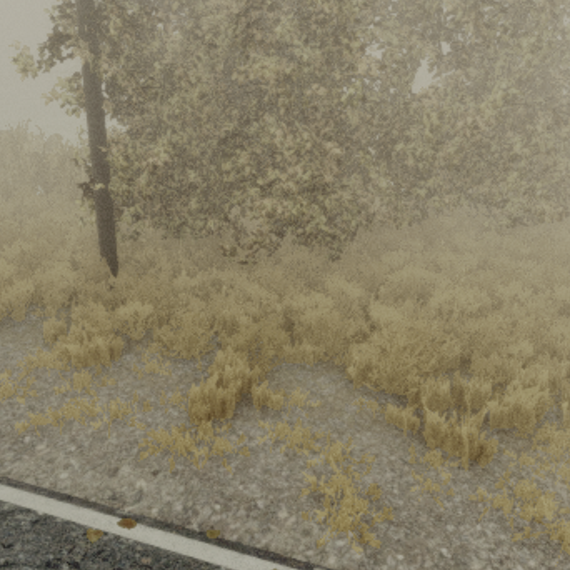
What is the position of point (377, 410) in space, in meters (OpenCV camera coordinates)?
(0.99, 1.39, 5.83)

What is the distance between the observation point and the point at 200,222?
953 centimetres

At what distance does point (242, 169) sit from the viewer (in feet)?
27.9

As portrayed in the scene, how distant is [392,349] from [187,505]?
2.76 metres

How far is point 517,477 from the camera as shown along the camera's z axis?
498cm

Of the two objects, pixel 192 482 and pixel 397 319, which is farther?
pixel 397 319

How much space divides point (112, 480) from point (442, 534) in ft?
9.38

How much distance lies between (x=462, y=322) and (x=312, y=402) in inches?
124

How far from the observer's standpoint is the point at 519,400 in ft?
18.3

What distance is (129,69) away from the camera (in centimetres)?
844

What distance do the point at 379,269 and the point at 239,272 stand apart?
244 cm

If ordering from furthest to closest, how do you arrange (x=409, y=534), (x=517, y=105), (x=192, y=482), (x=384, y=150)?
(x=517, y=105)
(x=384, y=150)
(x=192, y=482)
(x=409, y=534)

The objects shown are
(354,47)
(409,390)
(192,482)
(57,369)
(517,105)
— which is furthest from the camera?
(517,105)

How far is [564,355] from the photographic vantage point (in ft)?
22.8

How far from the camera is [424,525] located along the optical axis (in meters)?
4.36

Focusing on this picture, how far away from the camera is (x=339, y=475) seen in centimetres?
475

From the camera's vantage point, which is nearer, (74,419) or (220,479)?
(220,479)

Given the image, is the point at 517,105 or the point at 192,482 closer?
the point at 192,482

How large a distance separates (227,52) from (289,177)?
85.4 inches

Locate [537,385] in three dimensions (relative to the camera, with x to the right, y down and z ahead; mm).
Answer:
(2506, 1040, 5580)

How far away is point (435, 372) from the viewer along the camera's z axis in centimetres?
666

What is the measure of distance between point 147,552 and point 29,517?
107 centimetres

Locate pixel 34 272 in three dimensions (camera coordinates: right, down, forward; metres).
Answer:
(-4.34, -0.20, 8.86)
